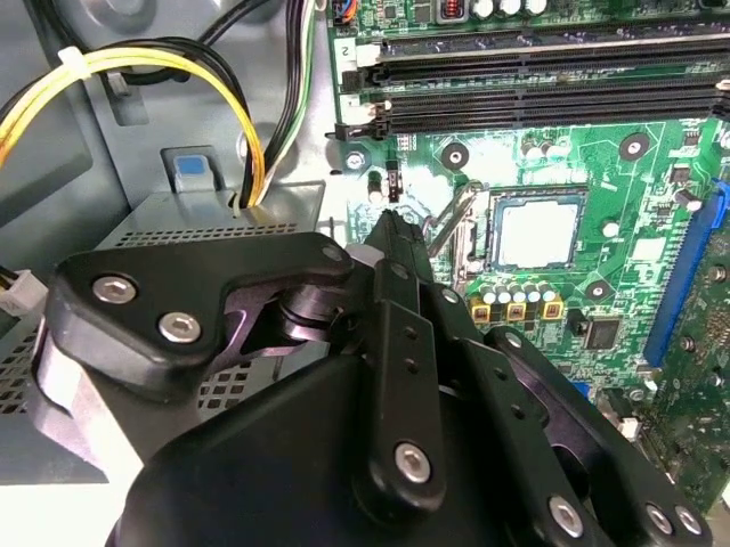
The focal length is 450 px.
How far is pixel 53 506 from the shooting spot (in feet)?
0.31

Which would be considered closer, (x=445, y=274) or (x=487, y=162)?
(x=487, y=162)

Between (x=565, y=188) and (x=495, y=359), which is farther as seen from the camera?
(x=565, y=188)

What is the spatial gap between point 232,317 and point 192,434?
3.3 centimetres

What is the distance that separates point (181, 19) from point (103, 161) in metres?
0.07

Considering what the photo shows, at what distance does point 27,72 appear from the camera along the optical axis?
0.16 meters

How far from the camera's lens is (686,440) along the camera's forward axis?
22.2 centimetres

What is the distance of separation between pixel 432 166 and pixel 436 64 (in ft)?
0.14

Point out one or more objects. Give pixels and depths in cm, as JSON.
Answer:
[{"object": "thin metal socket lever", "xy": [453, 220], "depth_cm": 20.7}]

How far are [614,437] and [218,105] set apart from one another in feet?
0.62

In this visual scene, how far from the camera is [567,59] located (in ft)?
0.55

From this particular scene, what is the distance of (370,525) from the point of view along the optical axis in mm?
60

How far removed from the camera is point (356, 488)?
0.208 feet

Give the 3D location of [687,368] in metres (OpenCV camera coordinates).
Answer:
(0.158, 0.048, 0.218)

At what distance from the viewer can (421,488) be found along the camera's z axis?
2.40 inches

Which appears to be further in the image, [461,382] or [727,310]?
[727,310]

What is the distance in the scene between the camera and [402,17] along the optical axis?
0.17m

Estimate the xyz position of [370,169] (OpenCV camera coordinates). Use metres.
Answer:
(0.003, -0.045, 0.200)
